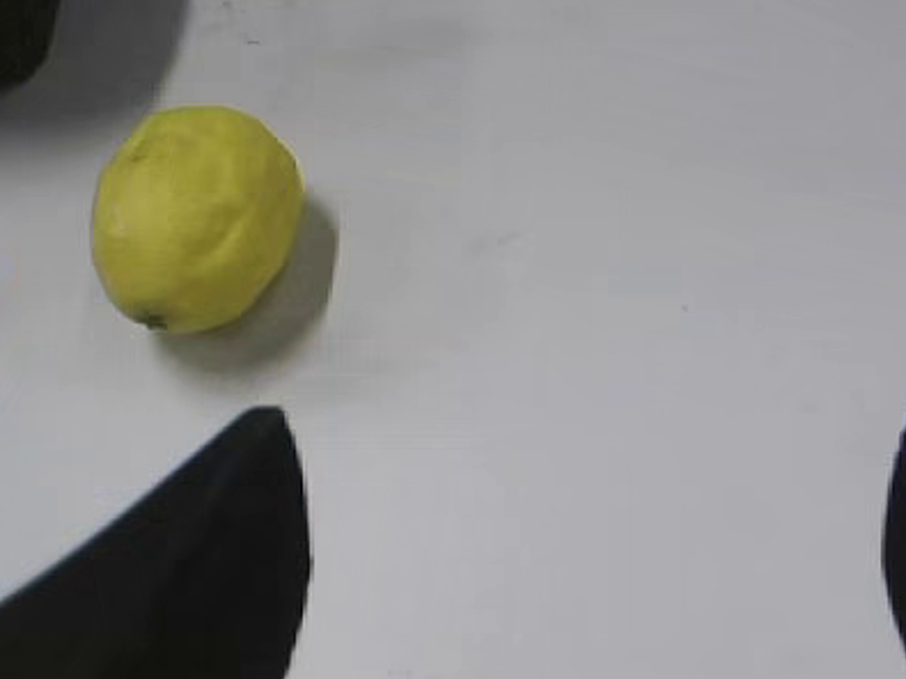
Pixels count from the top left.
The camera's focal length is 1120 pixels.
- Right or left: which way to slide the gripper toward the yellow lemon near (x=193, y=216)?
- left
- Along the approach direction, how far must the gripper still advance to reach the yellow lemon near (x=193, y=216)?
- approximately 24.5 cm
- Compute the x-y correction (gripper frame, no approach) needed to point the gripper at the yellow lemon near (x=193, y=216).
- left by 12.8 cm, down by 6.6 cm
